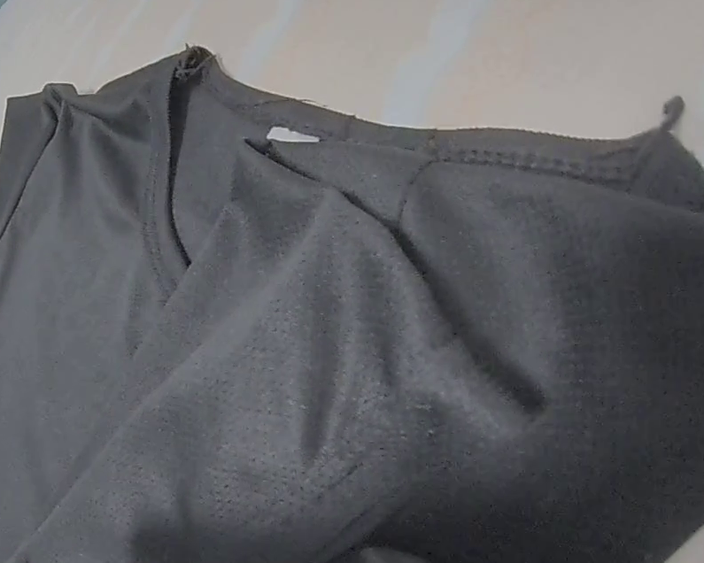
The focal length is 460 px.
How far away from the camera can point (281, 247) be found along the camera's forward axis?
4.86 inches

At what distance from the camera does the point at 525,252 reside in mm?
96

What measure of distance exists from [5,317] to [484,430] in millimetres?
245

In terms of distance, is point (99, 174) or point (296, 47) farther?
point (99, 174)

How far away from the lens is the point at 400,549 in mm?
88

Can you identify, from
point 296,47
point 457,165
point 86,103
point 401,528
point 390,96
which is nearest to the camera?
point 401,528

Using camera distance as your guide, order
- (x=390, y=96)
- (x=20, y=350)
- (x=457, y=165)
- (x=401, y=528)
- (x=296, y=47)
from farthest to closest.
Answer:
1. (x=20, y=350)
2. (x=296, y=47)
3. (x=390, y=96)
4. (x=457, y=165)
5. (x=401, y=528)

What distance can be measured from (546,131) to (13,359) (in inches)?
9.40

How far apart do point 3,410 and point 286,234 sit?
17.9cm

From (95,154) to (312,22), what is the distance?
0.394 feet

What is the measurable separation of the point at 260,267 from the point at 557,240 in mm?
73

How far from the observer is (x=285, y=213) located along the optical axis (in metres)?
0.124

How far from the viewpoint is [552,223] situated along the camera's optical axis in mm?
96

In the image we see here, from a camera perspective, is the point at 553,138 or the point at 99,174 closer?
the point at 553,138

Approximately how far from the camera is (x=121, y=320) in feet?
0.500

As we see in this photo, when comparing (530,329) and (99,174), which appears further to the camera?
(99,174)

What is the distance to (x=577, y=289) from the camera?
0.293 feet

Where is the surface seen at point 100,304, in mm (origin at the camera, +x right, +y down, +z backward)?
(-98, 8, -163)

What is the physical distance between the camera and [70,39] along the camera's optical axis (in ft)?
1.049

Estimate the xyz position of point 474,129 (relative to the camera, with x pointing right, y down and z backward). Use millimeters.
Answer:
(30, -36, -113)

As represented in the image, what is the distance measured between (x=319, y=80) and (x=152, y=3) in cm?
18.0

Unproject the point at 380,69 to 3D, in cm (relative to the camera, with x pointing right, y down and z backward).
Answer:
(1.1, -6.3, -13.7)

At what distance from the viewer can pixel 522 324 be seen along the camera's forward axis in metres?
0.092
